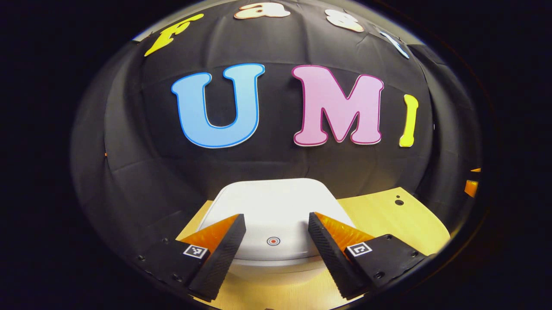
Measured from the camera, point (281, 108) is 39.9 cm away.
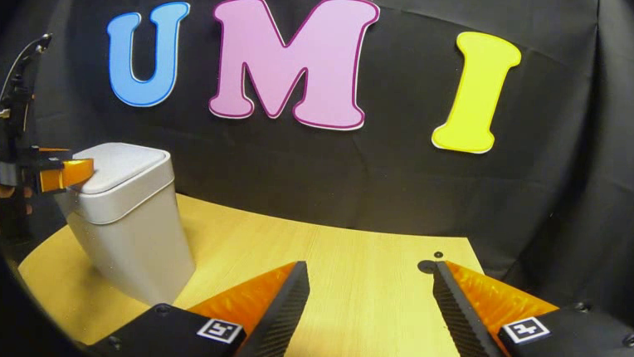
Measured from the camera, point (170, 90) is 54.7 cm away.
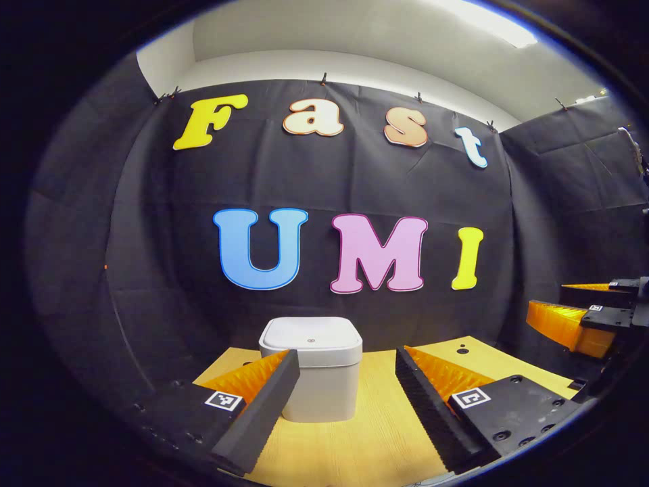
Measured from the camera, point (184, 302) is 70.8 cm away.
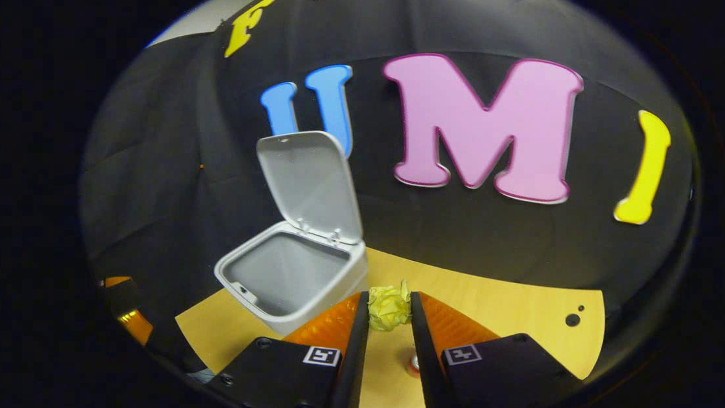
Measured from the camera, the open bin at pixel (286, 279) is 38.9 cm away.
